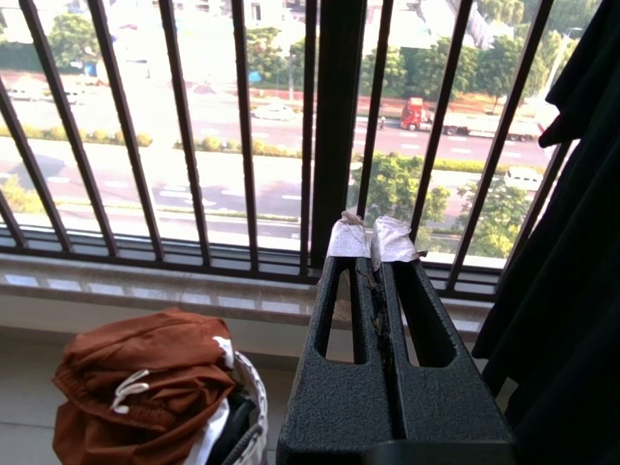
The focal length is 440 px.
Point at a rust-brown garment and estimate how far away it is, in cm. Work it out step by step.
Pixel: (113, 444)
Edges: (64, 393), (229, 392)
Span in the image = √((229 − 64)² + (393 − 392)²) = 165 px
Real span ≈ 27.0 cm
Distance from the camera = focal length × real span ÷ span in the image = 440 × 27.0 ÷ 165 = 72.0 cm
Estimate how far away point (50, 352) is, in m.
1.282
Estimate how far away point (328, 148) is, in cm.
90.2
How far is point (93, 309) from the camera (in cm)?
122.8
